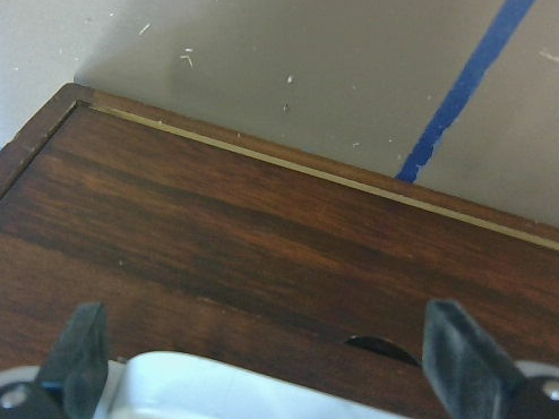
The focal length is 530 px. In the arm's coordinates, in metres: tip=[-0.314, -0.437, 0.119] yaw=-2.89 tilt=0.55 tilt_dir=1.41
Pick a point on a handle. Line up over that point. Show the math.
Handle: at (229, 388)
Going straight down, the gripper lands at: (315, 94)
Offset right in the image ≈ -0.006 m
Offset up in the image ≈ -0.010 m
Image right, in the arm's axes = (cos(yaw), sin(yaw)) = (cos(-2.89), sin(-2.89)) = (-0.969, -0.249)
Image up, in the arm's axes = (-sin(yaw), cos(yaw)) = (0.249, -0.969)
Move = offset right · image right + offset up · image up = -0.006 · (-0.969, -0.249) + (-0.010) · (0.249, -0.969) = (0.003, 0.011) m
Target = tip + move = (-0.314, -0.437) + (0.003, 0.011) = (-0.311, -0.426) m
Distance to move = √(0.003² + 0.011²) = 0.011 m
Lined up before the move (within 0.02 m)? 0.011 < 0.02, so yes
